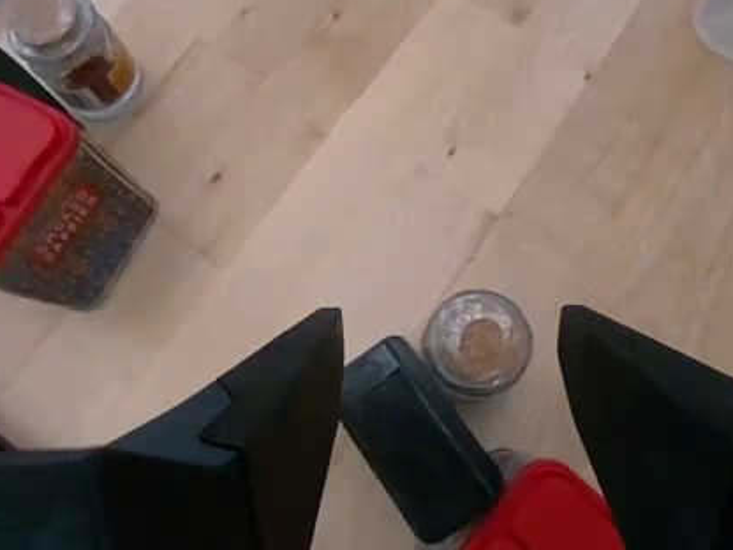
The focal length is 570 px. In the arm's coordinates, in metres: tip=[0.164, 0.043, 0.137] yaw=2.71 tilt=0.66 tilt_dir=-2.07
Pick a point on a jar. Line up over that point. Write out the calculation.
Jar: pixel (478, 344)
Where the gripper would land: (414, 370)
Gap right in the picture ≈ 0.025 m
Gap up in the picture ≈ 0.011 m
Picture right, in the arm's axes = (cos(yaw), sin(yaw)) = (cos(2.71), sin(2.71)) = (-0.908, 0.418)
Picture up, in the arm's axes = (-sin(yaw), cos(yaw)) = (-0.418, -0.908)
Move = gap right × picture right + gap up × picture up = 0.025 × (-0.908, 0.418) + 0.011 × (-0.418, -0.908) = (-0.027, 0.000) m
Target = tip + move = (0.164, 0.043) + (-0.027, 0.000) = (0.137, 0.043) m
Distance to move = √((-0.027)² + 0.000²) = 0.027 m
Lined up before the move (within 0.02 m)? 0.027 ≥ 0.02, so no
